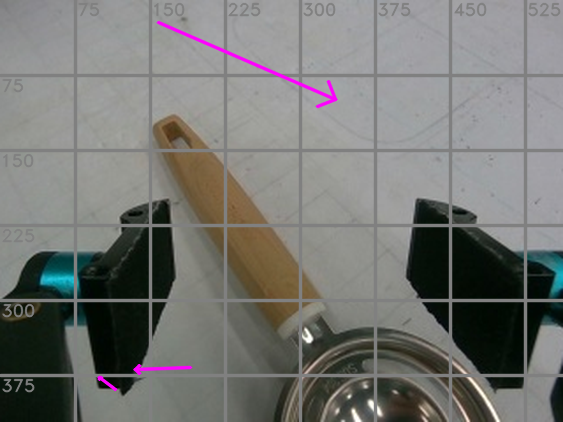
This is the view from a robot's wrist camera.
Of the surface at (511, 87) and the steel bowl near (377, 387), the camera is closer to the steel bowl near (377, 387).
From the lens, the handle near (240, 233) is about 14.9 cm away.
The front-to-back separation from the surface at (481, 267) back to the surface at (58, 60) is 14.8 cm.
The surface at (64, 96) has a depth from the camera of 21.1 cm.
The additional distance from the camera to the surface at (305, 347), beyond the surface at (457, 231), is 4.8 cm.
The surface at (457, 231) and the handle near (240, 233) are 8.3 cm apart.
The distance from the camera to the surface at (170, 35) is 23.8 cm.
